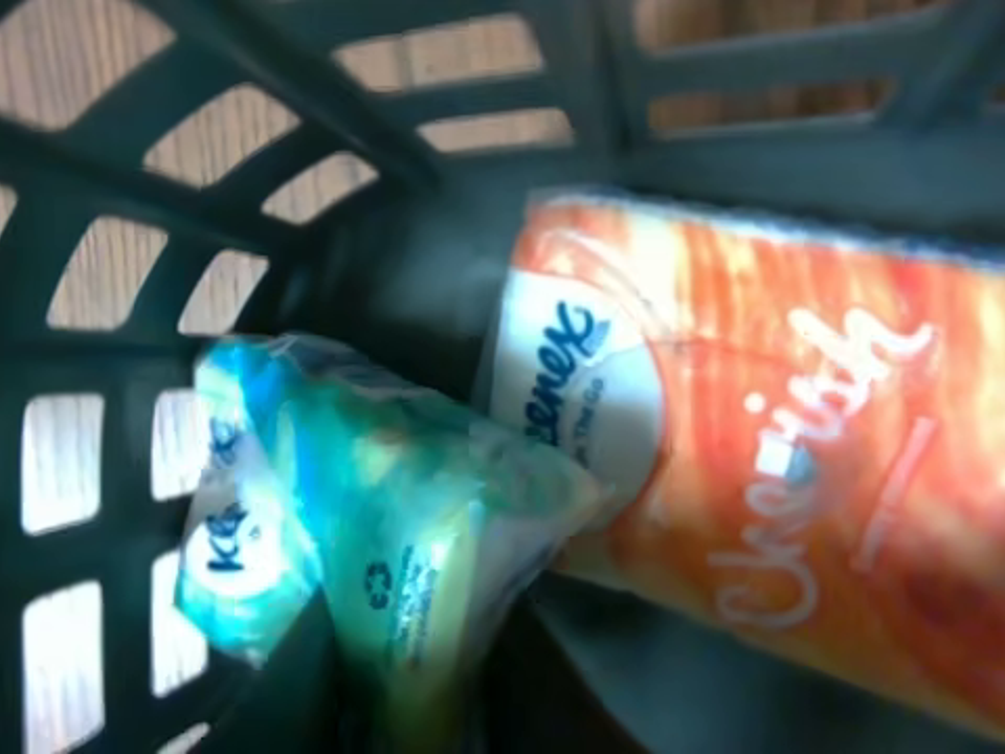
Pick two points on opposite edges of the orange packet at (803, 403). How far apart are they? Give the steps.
Actual span ≈ 5.0 cm
Endpoints: (763, 646), (831, 235)
Apparent span = √((831 - 763)² + (646 - 235)²) = 417 px
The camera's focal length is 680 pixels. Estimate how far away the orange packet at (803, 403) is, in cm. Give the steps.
Distance = focal length × actual span / apparent span = 680 × 5.0 / 417 = 8.2 cm
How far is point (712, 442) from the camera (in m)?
0.080
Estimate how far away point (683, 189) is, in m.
0.096
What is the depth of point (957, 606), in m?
0.074
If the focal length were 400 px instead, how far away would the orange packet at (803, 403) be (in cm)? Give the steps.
Distance = focal length × actual span / apparent span = 400 × 5.0 / 417 = 4.8 cm
